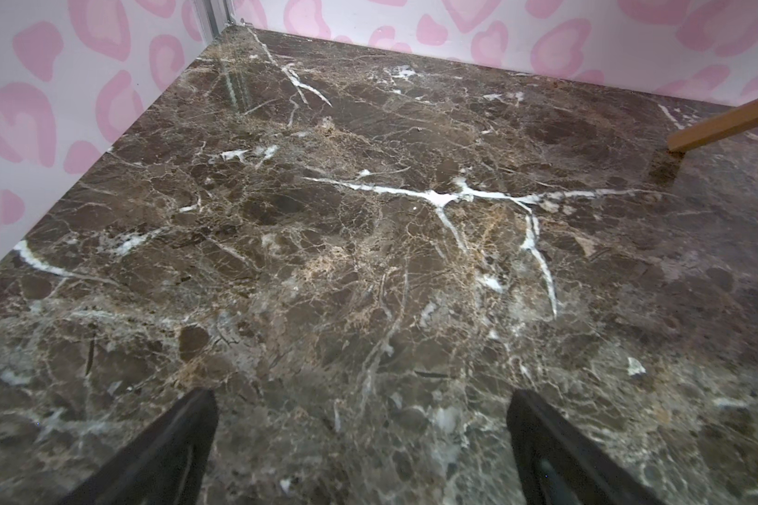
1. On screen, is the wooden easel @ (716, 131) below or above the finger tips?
above
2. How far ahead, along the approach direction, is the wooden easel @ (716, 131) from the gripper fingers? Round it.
18 cm
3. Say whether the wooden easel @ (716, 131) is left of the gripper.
no
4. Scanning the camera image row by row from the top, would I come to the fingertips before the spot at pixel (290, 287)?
no
